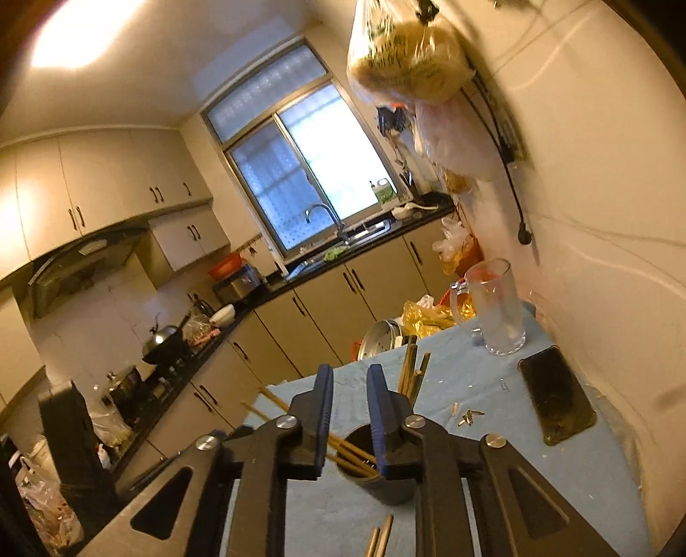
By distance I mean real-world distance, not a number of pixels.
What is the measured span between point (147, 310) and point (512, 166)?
203.2 centimetres

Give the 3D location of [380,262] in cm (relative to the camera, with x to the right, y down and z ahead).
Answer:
(18.3, -22.4, 145.0)

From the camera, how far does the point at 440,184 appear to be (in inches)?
52.31

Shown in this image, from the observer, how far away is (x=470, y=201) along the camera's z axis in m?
0.931

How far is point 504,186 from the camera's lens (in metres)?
0.532

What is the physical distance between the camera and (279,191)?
202.2 centimetres

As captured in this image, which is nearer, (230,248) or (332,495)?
(332,495)

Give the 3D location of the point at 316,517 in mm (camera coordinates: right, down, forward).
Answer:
(-45, 311, 287)

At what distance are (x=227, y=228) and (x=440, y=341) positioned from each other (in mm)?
2111

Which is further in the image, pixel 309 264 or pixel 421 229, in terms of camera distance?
pixel 309 264

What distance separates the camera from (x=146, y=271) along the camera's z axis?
1.484 m

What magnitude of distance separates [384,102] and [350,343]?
1.467 m

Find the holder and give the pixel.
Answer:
(382, 476)

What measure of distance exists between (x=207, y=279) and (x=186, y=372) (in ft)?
3.770

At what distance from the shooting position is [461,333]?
1.651ft

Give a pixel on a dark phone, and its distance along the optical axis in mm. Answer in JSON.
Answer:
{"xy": [558, 399], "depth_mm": 253}

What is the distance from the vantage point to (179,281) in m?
1.775

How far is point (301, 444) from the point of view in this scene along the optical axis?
2.81 inches
